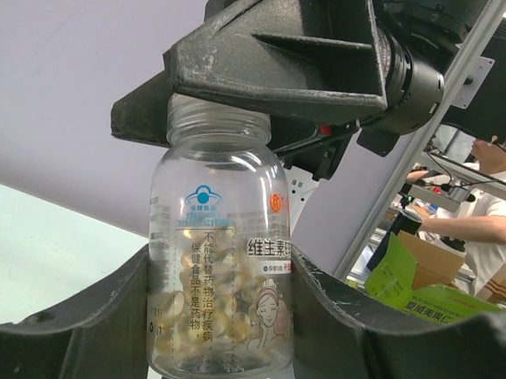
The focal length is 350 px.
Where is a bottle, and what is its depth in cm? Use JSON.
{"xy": [219, 328], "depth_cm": 10.4}
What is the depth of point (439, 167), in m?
0.837
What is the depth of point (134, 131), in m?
0.152
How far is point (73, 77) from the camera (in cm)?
78.3
